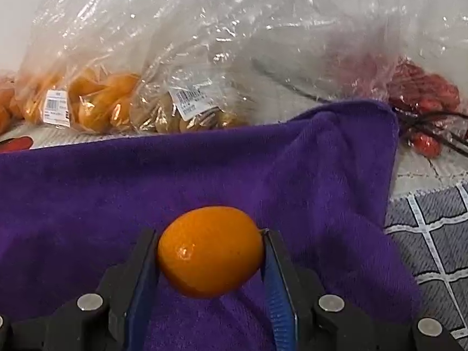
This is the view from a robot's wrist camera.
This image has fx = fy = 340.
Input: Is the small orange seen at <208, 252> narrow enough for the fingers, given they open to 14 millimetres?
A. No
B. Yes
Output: A
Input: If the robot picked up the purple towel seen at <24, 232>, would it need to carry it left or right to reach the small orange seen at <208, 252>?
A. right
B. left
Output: A
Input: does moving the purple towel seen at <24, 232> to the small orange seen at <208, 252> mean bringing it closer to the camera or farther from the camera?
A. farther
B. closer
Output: B
